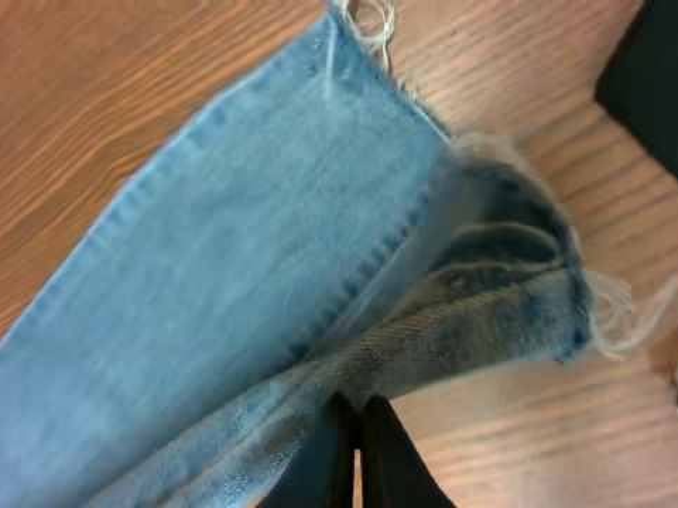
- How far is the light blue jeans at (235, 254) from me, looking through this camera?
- 25cm.
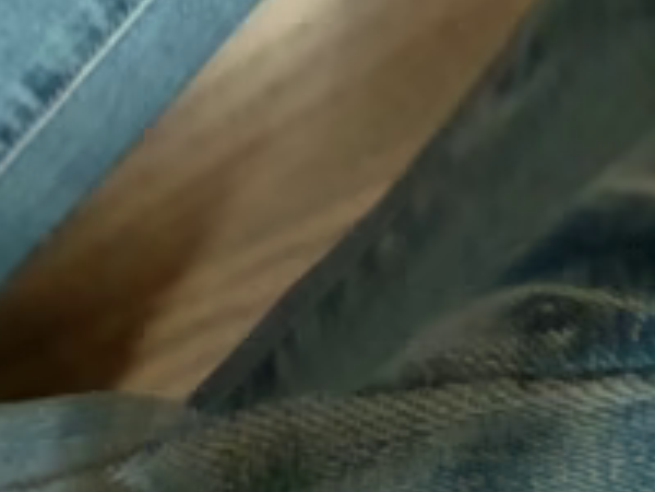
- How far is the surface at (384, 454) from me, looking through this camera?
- 12cm.
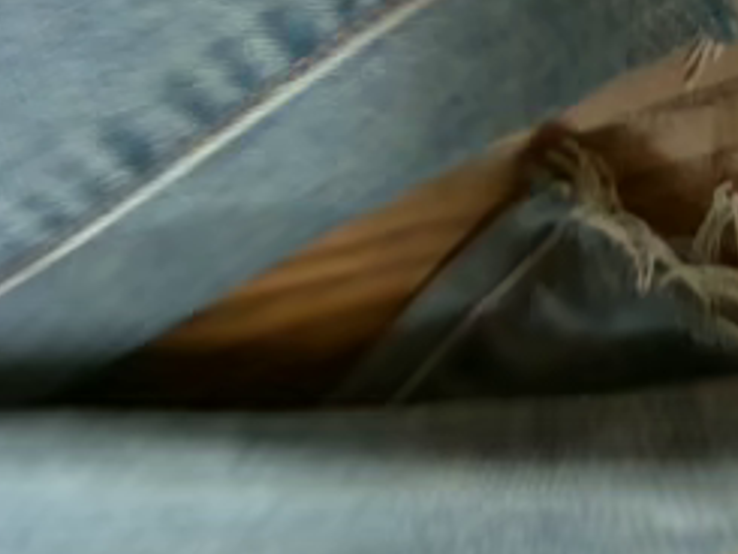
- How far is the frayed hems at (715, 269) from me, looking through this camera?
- 14cm.
